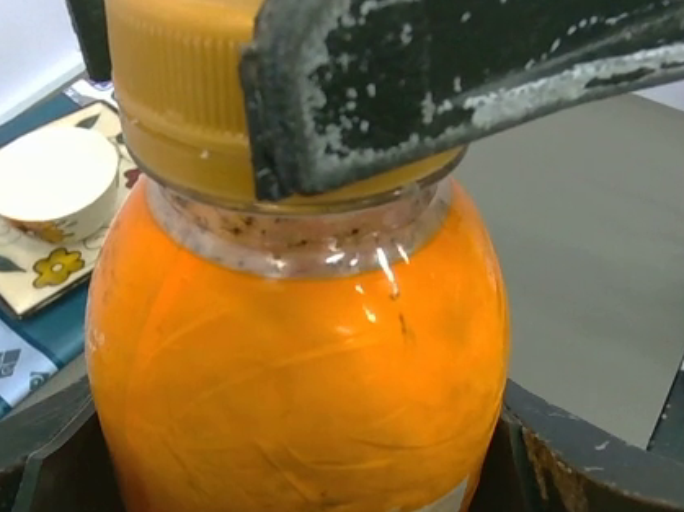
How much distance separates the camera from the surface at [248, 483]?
From the lens, the surface at [248, 483] is about 7.7 centimetres away.
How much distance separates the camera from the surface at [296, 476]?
From the lens, the surface at [296, 476] is about 7.6 centimetres away.
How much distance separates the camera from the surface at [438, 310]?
From the lens, the surface at [438, 310] is about 7.8 centimetres away.
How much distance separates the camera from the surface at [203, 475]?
From the lens, the surface at [203, 475] is about 7.8 centimetres away.
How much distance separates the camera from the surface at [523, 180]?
From the lens, the surface at [523, 180] is about 66.3 centimetres away.
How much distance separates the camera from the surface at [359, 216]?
From the lens, the surface at [359, 216] is about 7.1 centimetres away.
